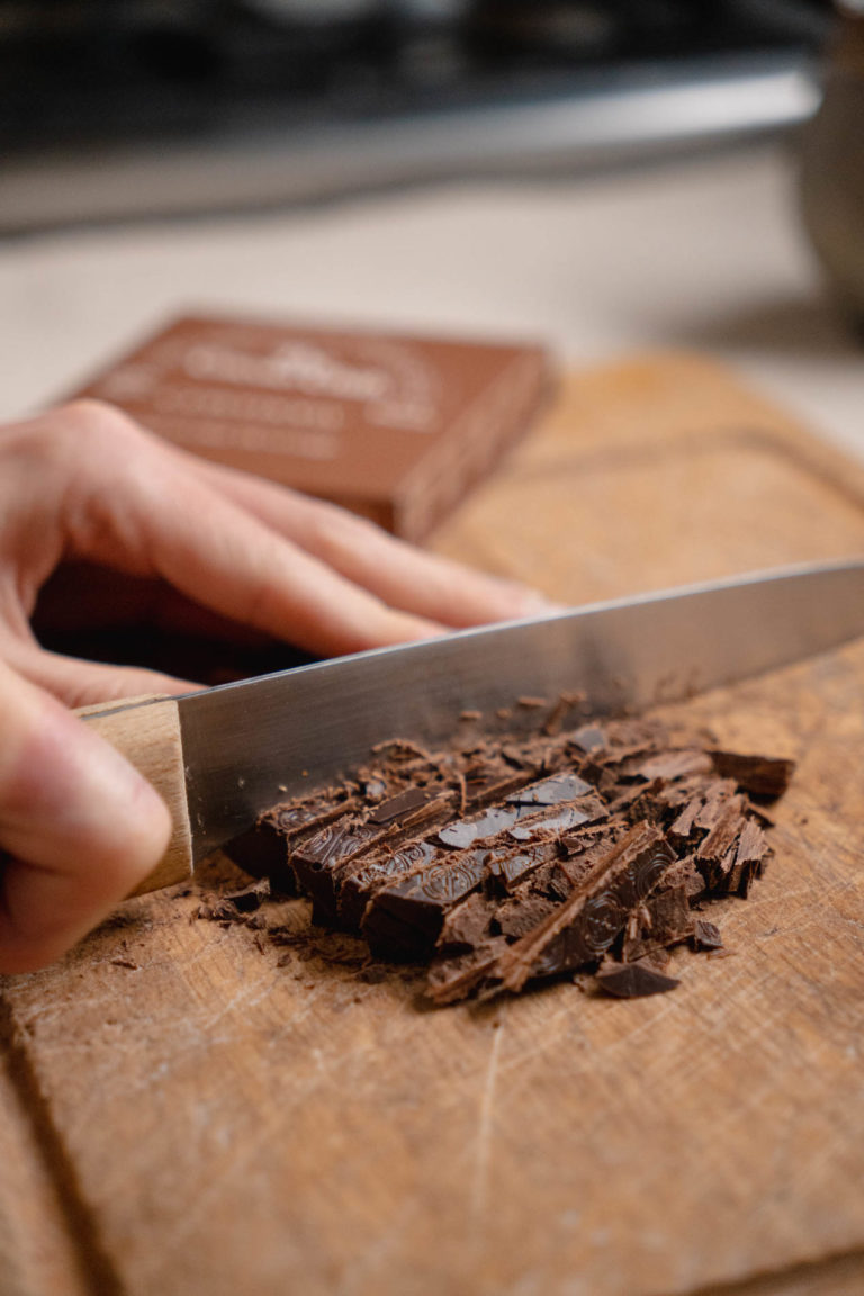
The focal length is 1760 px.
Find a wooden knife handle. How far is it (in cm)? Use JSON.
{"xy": [155, 765], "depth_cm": 31.4}
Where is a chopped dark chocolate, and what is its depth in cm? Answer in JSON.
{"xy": [528, 854], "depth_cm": 32.2}
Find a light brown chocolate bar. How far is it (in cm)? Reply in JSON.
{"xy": [335, 408], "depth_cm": 48.2}
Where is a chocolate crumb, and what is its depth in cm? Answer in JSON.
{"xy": [633, 981], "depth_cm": 31.1}
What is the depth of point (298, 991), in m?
0.313
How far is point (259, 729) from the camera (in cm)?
33.9
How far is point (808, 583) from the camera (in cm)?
39.3
